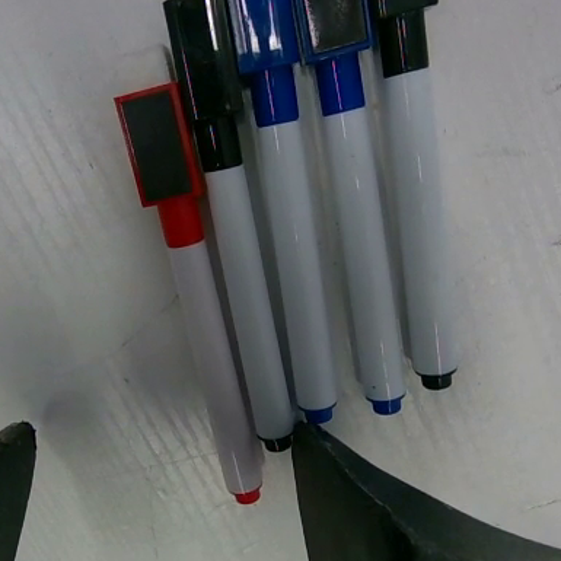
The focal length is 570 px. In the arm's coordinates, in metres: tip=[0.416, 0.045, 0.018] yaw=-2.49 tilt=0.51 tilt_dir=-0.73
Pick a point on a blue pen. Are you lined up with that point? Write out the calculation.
Blue pen: pixel (261, 13)
Going straight down, the gripper lands at: (173, 427)
Offset right in the image: about 0.019 m
Offset up in the image: about 0.096 m
Image right, in the arm's axes = (cos(yaw), sin(yaw)) = (cos(-2.49), sin(-2.49)) = (-0.795, -0.606)
Image up, in the arm's axes = (-sin(yaw), cos(yaw)) = (0.606, -0.795)
Move = offset right * image right + offset up * image up = 0.019 * (-0.795, -0.606) + 0.096 * (0.606, -0.795) = (0.043, -0.088) m
Target = tip + move = (0.416, 0.045) + (0.043, -0.088) = (0.459, -0.043) m
Length of the move = sqrt(0.043^2 + (-0.088)^2) = 0.098 m
Lined up (within 0.02 m)? 0.098 >= 0.02, so no
